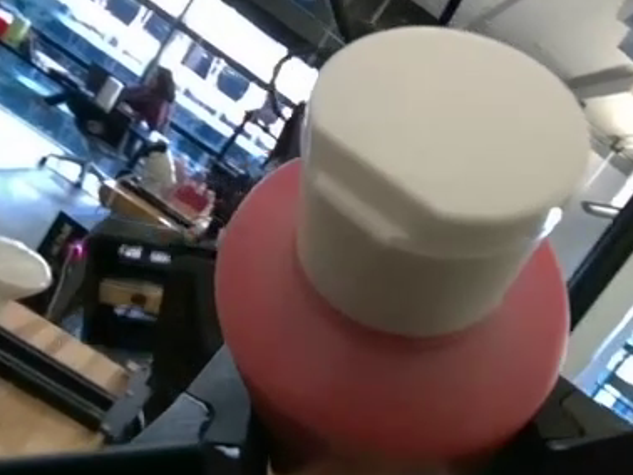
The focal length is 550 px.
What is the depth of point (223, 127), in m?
4.393
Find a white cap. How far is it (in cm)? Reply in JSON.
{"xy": [447, 148], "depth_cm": 5.7}
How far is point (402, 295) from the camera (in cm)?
6.3
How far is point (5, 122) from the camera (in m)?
4.165
